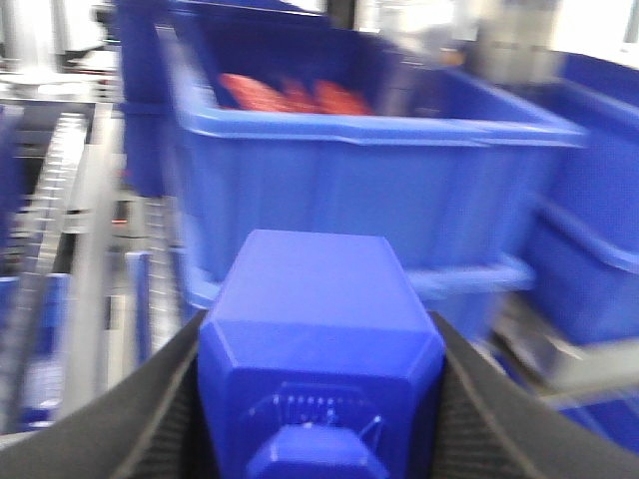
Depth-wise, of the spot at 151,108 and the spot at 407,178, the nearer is the spot at 407,178.
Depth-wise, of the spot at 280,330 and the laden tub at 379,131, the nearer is the spot at 280,330.
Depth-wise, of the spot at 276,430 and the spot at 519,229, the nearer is the spot at 276,430.
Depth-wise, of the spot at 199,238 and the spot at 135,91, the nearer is the spot at 199,238.
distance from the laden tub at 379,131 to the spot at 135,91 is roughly 445 millimetres
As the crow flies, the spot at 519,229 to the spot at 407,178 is 174 millimetres.
